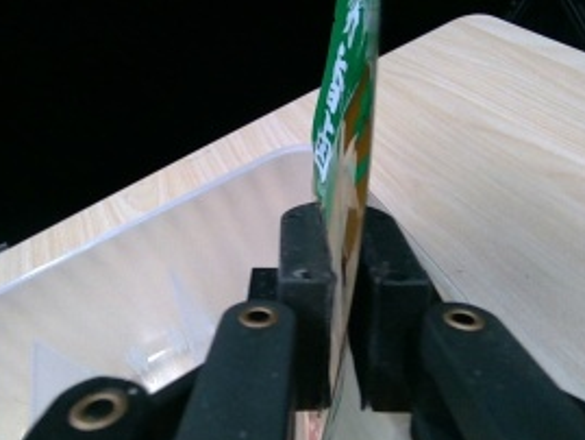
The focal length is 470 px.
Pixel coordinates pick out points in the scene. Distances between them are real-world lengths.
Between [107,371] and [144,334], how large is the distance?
32 millimetres

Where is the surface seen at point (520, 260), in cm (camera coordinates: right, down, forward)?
(12.7, 2.2, 26.3)

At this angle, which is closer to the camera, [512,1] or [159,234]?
[159,234]

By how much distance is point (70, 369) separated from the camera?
259 mm

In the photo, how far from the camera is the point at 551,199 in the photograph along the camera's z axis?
285 mm

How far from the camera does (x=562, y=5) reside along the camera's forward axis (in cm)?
116.7

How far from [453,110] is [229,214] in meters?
0.215

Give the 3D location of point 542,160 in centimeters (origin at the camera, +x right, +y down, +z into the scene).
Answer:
(16.3, -3.9, 30.8)

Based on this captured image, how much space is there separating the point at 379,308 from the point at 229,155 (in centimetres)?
33.7

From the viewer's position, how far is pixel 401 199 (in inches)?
12.53

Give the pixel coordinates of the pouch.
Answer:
[349,110]

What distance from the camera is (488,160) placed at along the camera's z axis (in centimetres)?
32.0

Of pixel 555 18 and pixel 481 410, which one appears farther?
pixel 555 18

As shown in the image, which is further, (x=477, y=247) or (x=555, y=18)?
(x=555, y=18)

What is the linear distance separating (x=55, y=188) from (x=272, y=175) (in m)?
0.778

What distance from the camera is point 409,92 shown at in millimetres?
395

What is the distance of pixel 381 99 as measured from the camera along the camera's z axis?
400 mm

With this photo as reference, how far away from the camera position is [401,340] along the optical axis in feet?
0.248
